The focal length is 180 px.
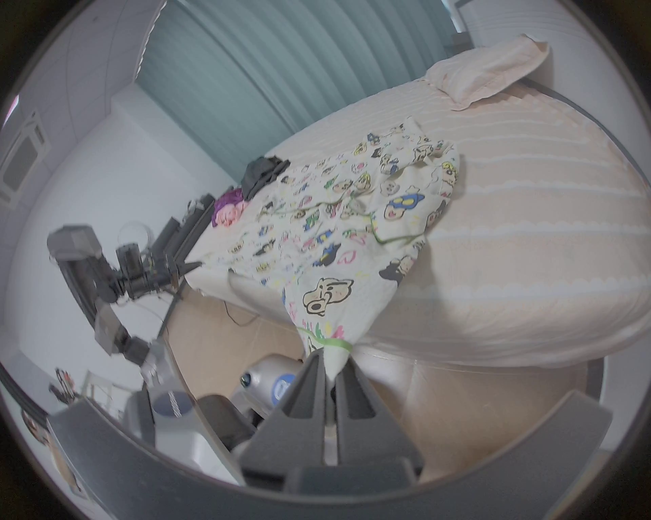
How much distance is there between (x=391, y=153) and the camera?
0.315m

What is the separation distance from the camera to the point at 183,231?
81.07 inches

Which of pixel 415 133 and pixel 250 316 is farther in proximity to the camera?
pixel 250 316

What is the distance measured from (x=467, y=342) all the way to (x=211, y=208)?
2994 mm

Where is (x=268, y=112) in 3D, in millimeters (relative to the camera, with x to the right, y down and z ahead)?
(-603, -1578, 1467)

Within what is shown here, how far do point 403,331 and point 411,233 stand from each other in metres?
0.123

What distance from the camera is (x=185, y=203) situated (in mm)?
2140

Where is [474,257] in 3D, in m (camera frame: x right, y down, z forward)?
(0.165, -0.004, 0.159)

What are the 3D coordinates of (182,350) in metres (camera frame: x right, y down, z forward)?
(-1.383, 0.870, 1.284)

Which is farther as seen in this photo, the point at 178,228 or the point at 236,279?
the point at 178,228

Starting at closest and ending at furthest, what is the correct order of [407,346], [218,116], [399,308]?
[399,308]
[407,346]
[218,116]

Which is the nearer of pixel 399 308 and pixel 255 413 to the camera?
pixel 399 308

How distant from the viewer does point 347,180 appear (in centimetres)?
37.6

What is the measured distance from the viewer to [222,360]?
937 millimetres

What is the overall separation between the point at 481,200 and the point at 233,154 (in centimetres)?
277.1

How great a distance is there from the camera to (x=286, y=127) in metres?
1.587

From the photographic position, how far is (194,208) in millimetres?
2179

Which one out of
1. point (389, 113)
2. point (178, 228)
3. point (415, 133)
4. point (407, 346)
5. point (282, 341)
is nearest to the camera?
point (407, 346)

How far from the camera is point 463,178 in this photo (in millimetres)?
214

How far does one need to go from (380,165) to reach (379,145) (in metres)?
0.131

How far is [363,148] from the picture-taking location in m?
0.416

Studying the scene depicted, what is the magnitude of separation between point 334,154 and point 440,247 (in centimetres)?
48.3

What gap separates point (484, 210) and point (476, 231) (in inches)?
1.48
